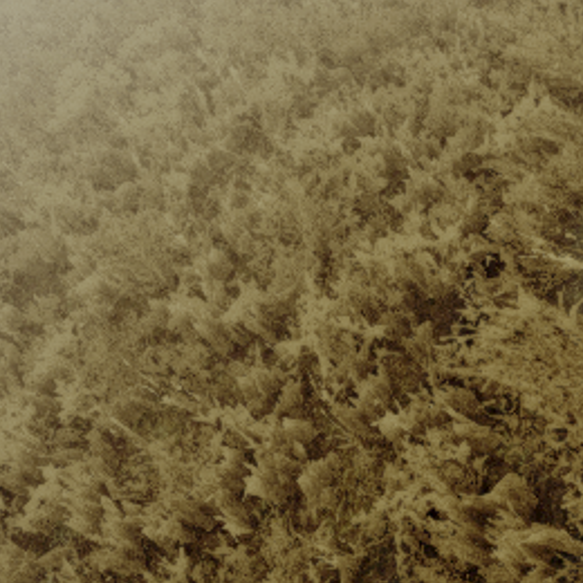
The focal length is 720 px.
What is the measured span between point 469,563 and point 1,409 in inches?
134

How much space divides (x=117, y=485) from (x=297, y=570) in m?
1.37

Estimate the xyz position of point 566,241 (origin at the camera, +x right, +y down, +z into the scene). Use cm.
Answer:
(173, -34, 444)

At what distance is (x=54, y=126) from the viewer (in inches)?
282

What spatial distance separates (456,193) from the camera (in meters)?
4.74

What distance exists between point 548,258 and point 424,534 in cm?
168

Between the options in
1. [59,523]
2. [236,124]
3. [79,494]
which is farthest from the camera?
[236,124]

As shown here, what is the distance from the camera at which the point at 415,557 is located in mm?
4005

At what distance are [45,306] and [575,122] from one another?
427cm

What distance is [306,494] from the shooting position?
427cm

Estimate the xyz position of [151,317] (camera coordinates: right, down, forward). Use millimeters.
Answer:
(-1060, 146, 5652)

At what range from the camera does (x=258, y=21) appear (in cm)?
680

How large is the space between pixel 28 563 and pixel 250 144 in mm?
3633

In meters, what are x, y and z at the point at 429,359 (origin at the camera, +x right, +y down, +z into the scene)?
(0.79, 0.35, 4.19)

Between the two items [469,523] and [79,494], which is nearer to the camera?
[469,523]

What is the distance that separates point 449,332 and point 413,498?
1103 millimetres

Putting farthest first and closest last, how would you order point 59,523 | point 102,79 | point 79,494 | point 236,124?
point 102,79 → point 236,124 → point 59,523 → point 79,494

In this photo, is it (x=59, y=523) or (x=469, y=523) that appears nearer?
(x=469, y=523)

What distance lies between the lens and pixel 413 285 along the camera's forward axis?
15.2 ft

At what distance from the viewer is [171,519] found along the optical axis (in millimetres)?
4398

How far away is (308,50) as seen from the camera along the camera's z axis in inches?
255

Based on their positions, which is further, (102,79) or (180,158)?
(102,79)

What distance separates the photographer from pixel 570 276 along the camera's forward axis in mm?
4269
